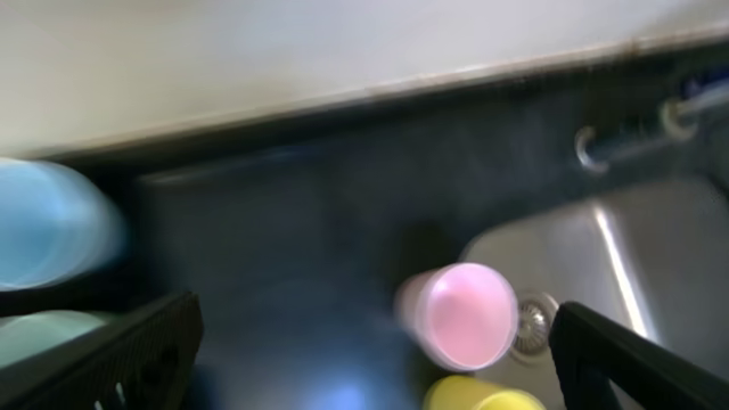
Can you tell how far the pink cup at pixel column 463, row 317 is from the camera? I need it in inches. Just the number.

11.5

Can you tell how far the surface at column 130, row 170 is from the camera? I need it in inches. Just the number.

11.3

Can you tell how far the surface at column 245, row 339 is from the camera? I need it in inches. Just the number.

12.2

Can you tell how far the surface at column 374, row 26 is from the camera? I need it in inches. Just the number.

9.2

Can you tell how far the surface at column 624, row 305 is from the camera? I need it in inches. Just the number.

17.3

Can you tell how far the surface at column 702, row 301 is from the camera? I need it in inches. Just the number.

18.9

